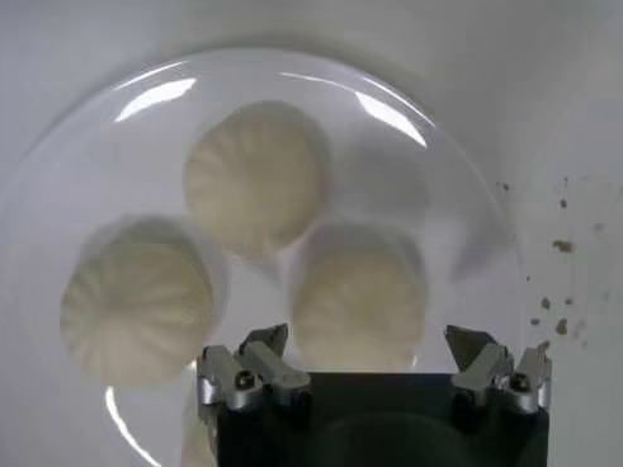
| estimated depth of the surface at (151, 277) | 8.7 in |
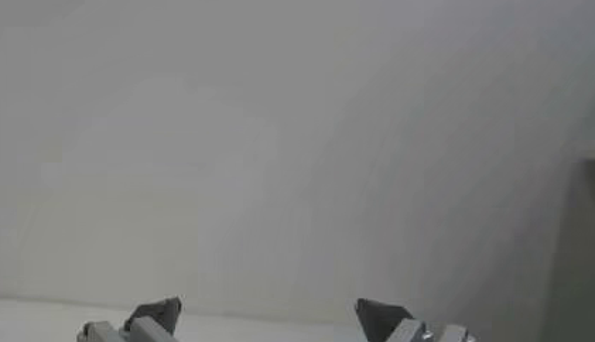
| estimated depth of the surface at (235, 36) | 25.7 in |
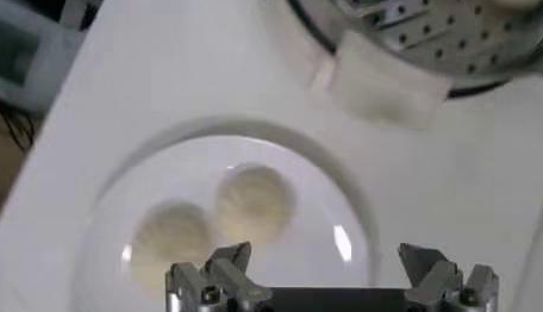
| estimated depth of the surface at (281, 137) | 17.9 in |
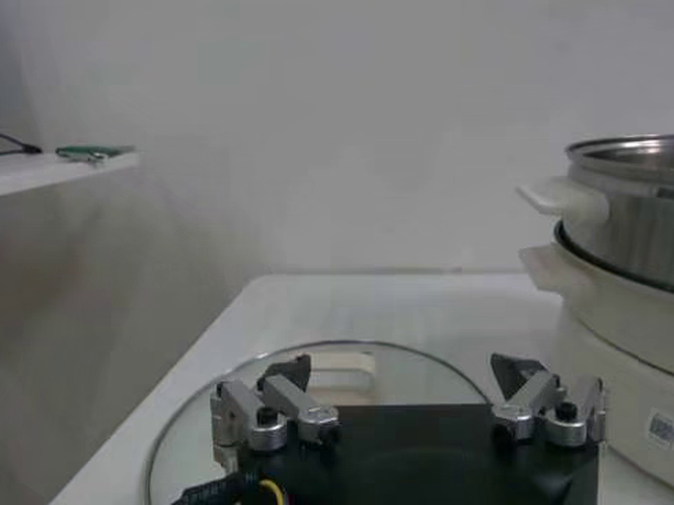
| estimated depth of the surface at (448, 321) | 21.6 in |
